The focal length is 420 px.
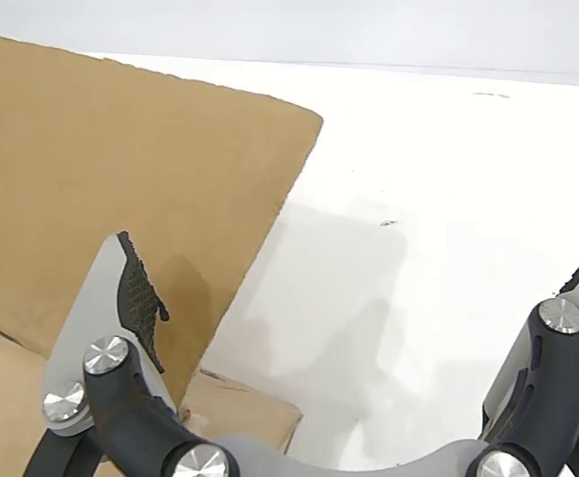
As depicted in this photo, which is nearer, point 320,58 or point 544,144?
point 544,144

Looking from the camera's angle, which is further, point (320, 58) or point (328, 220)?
point (320, 58)

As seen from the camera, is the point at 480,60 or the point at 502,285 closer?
the point at 502,285

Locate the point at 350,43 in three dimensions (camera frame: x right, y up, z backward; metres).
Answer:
(0.169, 0.623, -1.277)

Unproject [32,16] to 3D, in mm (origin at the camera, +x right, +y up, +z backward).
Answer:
(-1023, 876, -1725)

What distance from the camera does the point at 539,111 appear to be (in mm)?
304

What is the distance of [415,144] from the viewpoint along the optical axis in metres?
0.322

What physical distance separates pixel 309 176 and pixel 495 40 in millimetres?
1155

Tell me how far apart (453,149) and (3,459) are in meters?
0.372

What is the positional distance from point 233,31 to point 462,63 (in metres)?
0.787

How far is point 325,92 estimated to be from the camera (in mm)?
362

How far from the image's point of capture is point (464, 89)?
0.327 meters

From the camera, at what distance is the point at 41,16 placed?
1.713m

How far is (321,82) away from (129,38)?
1.441m

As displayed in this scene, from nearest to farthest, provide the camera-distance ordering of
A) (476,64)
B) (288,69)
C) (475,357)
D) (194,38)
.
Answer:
(475,357) → (288,69) → (476,64) → (194,38)

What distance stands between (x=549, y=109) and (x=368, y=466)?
0.957ft

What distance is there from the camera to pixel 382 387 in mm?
266

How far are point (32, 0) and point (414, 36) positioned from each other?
1.557 meters

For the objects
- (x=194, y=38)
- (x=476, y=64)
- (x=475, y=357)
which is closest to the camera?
(x=475, y=357)

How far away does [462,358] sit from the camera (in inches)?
10.17

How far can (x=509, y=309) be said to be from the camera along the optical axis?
0.854 ft

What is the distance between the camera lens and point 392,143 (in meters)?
0.328

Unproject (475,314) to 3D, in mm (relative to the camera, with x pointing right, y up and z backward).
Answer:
(117, -52, -265)
